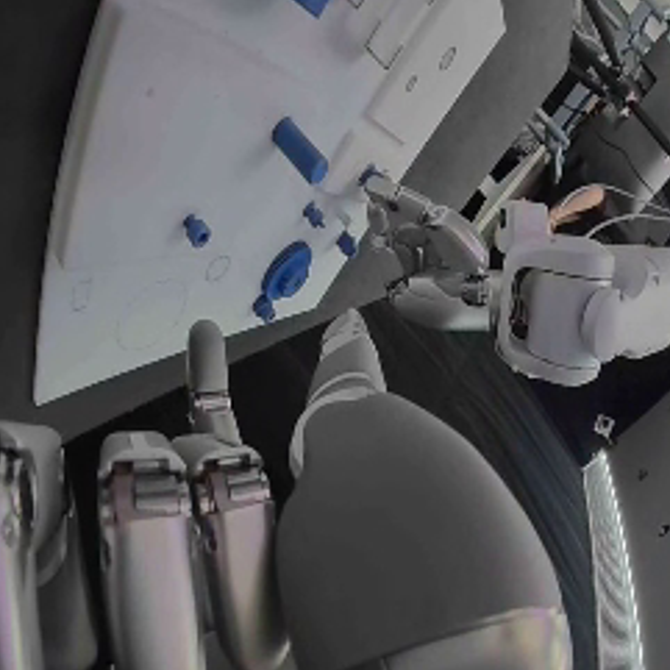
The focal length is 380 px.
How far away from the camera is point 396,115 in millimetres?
325

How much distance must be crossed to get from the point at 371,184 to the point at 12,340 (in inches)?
12.29

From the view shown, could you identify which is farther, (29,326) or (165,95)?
(29,326)

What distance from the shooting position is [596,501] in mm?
2427

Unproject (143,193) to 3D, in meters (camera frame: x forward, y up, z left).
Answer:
(0.172, 0.061, 0.096)

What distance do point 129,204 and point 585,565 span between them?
287.1 cm

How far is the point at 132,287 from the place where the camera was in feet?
0.740

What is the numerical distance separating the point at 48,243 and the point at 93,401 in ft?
0.505

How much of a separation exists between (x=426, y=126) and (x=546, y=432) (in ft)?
8.926

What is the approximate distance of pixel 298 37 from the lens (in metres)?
0.196

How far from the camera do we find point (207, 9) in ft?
0.475

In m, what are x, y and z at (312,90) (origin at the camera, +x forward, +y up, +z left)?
(0.224, 0.126, 0.012)

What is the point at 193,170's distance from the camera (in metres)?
0.189

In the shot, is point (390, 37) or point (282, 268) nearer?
point (390, 37)

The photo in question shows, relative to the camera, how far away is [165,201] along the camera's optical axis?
0.187 meters

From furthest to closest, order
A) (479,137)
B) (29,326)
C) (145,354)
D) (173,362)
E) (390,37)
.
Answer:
(479,137)
(173,362)
(145,354)
(390,37)
(29,326)

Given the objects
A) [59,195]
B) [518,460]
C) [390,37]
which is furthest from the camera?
[518,460]

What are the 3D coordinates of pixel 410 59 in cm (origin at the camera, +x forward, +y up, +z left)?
(27.9, 18.1, -6.3)

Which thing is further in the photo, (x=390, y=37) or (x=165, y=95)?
(x=390, y=37)

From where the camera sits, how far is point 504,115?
0.593 metres

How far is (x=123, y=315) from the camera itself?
23.6 centimetres

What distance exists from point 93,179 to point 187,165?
0.053 meters

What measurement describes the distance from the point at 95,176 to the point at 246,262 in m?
0.180
